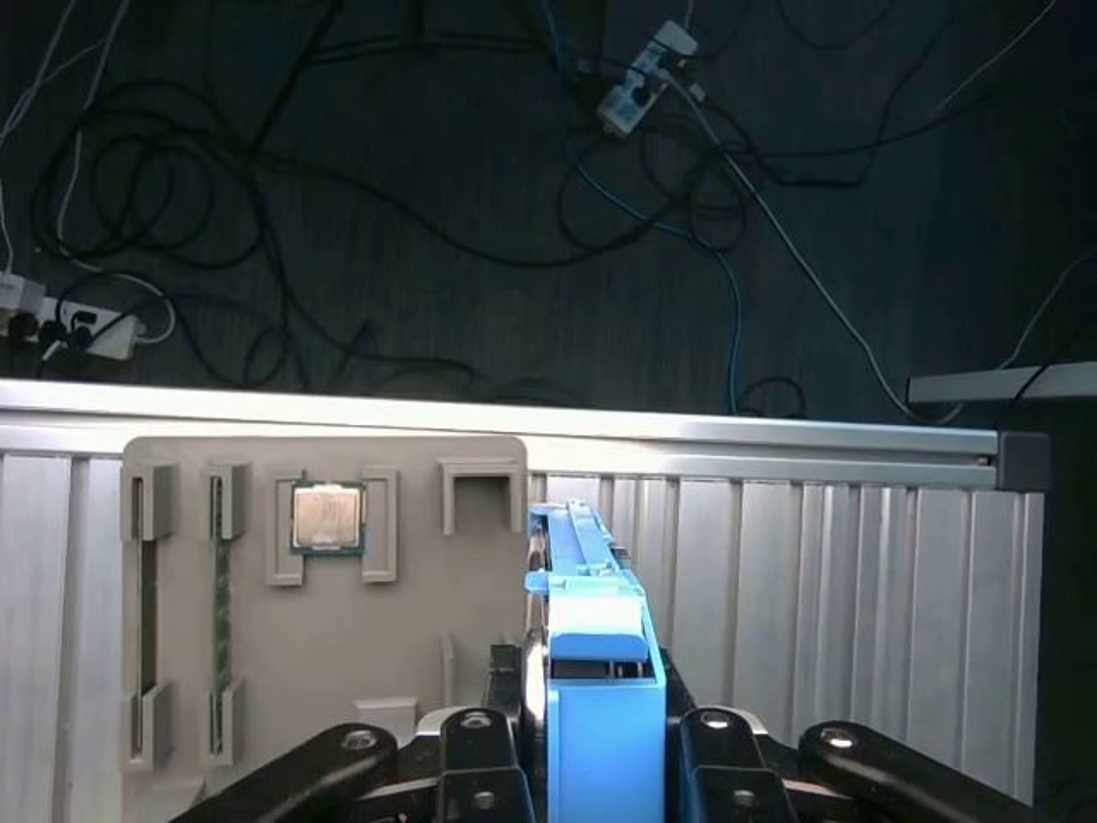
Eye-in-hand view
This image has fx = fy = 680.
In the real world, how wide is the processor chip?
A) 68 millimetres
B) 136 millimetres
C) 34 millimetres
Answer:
C)
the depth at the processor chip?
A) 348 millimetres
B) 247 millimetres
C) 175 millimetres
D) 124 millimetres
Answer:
A)
